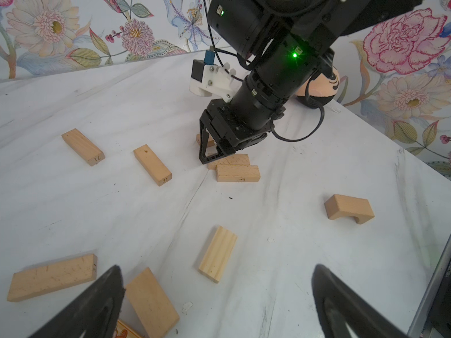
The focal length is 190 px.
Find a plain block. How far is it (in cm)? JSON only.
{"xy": [40, 281], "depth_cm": 20.5}
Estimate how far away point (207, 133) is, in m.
0.290
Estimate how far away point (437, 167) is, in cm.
49.4
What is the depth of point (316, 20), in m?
0.161
